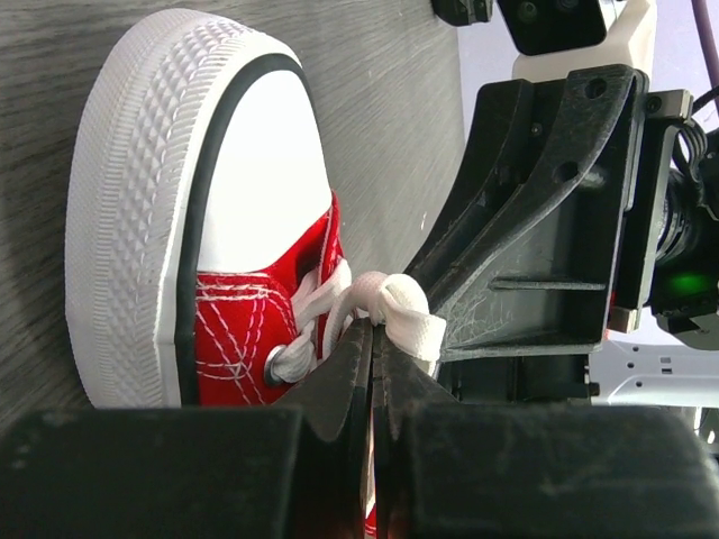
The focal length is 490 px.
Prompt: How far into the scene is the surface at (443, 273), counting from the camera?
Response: about 15.9 cm

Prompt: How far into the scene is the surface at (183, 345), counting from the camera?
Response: about 9.8 cm

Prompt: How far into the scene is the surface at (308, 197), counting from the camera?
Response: about 12.6 cm

